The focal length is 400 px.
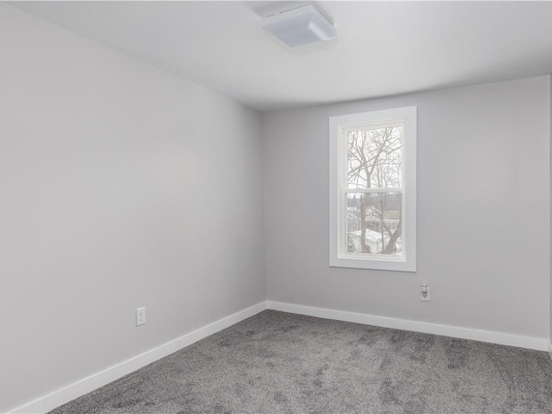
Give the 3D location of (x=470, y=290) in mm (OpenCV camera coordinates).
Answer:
(1721, 740, 3488)

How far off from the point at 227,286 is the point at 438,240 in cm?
205

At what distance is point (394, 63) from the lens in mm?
2958

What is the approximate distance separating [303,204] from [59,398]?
9.00 ft

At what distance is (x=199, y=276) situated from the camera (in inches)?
140

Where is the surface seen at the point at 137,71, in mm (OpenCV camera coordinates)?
(-1013, -994, 2941)

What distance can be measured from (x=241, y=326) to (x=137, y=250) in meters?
1.45

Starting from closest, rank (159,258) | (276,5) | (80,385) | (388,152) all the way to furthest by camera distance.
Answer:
(276,5)
(80,385)
(159,258)
(388,152)

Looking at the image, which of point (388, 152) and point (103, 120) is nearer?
point (103, 120)

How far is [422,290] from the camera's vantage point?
3688 mm

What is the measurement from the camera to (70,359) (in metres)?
2.50

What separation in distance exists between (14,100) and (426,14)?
7.59 ft

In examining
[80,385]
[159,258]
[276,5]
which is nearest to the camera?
[276,5]

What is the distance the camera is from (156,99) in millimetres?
3111

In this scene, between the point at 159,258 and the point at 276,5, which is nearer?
the point at 276,5

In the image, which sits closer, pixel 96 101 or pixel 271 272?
pixel 96 101

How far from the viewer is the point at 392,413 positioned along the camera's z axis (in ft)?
7.49

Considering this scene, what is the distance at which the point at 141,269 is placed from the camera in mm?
2996

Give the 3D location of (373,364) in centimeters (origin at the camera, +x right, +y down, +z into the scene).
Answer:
(73, 118, 297)

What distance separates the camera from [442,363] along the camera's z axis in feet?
9.72

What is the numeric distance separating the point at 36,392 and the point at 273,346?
1.71 m

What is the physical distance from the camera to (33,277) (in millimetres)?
2296

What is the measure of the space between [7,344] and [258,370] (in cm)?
156
